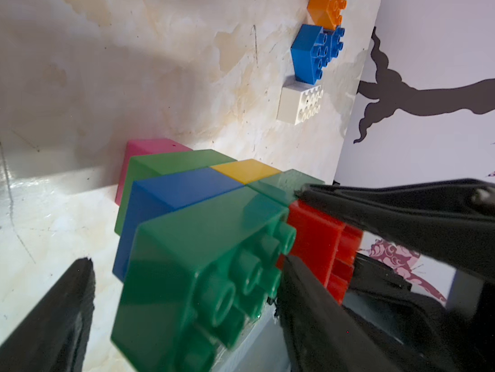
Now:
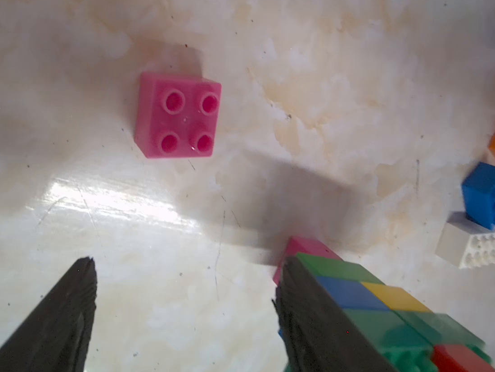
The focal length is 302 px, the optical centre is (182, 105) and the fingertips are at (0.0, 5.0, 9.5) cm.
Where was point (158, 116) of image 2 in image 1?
out of view
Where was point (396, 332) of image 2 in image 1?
[252, 207]
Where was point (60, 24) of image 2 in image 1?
out of view
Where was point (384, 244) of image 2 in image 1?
[235, 121]
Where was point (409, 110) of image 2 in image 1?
out of view
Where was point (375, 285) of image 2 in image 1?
[227, 164]
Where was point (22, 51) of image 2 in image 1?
out of view
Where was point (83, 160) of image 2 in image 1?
out of view
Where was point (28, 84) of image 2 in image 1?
out of view
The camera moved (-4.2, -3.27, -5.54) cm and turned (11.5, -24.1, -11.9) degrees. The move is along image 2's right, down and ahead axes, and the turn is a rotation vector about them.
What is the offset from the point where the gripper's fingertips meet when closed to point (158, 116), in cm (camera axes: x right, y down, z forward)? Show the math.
Same point in image 1: out of view, so can't triangulate
Depth by eye ≈ 11.9 cm
Right of the camera = (x - centre x) * depth / focal length = (158 - 182) * 11.9 / 302 = -0.9 cm
Down from the camera = (y - centre y) * depth / focal length = (116 - 105) * 11.9 / 302 = 0.4 cm
Offset = (right, down, depth) - fingertips = (-0.9, 0.4, 11.9) - (0.0, 5.0, 9.5) = (-0.9, -4.6, 2.4) cm
Between the fingers? no
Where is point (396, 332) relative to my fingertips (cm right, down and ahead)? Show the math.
Same point in image 1: (252, 207)
Lens distortion: small, but non-square pixels can throw off triangulation
Depth by eye ≈ 13.5 cm
Right of the camera ≈ 9.6 cm
Down from the camera ≈ 9.5 cm
Offset = (right, down, depth) - fingertips = (9.6, 9.5, 13.5) - (0.0, 5.0, 9.5) = (9.6, 4.5, 4.0) cm
Between the fingers? no
